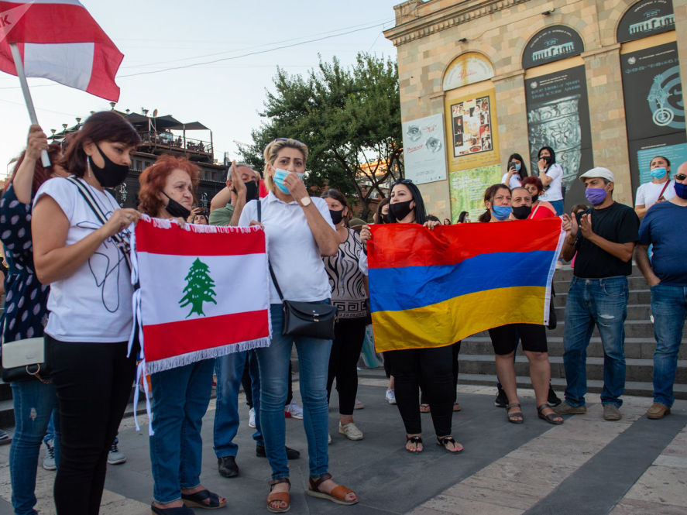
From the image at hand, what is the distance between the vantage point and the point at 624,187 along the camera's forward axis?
14240 millimetres

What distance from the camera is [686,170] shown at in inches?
185

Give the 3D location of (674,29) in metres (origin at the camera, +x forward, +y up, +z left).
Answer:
(13.34, 5.70, -8.30)

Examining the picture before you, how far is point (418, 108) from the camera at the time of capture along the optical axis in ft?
59.4

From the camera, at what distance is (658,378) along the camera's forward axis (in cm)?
467

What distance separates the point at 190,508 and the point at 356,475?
115 centimetres

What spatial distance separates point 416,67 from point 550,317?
14967 millimetres

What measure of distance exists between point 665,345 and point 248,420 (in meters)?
3.94

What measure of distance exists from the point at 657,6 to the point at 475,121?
547 cm

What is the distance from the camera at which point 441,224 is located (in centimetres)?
452

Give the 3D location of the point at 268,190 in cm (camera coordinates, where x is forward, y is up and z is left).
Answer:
(344, 44, 49)

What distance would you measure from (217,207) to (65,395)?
2534mm

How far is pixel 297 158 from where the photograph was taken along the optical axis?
3328 millimetres

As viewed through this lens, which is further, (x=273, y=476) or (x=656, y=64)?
(x=656, y=64)

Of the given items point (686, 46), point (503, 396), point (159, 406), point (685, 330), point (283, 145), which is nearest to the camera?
point (159, 406)

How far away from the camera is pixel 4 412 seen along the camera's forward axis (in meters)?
5.17

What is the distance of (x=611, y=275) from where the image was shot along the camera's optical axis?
4.75 m

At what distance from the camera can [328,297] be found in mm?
3389

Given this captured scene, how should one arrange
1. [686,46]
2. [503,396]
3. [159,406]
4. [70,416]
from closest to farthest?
1. [70,416]
2. [159,406]
3. [503,396]
4. [686,46]

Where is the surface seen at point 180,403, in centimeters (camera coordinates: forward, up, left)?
(279, -78, 88)

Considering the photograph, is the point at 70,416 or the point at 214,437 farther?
the point at 214,437

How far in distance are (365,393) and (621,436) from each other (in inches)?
118

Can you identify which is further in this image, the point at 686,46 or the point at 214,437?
the point at 686,46
